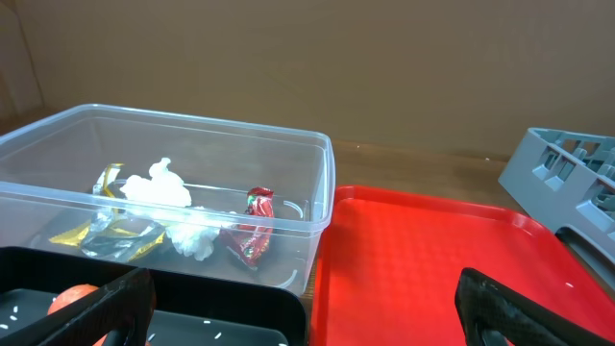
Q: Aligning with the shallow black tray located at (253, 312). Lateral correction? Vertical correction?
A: 0.045m to the left / 0.146m down
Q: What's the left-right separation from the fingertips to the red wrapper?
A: 0.051m to the left
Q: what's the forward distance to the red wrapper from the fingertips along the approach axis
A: Around 0.141m
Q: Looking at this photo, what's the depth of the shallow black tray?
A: Around 0.258m
